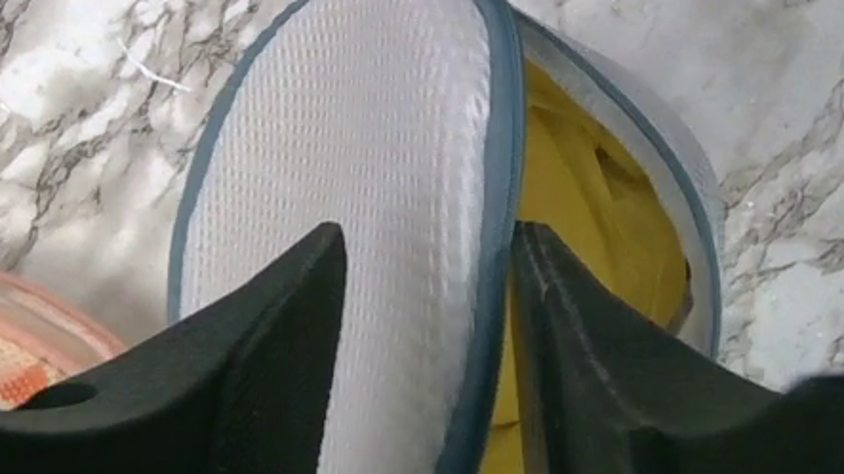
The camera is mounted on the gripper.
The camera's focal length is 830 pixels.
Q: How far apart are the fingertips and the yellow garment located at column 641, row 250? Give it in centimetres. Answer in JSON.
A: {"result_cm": 7}
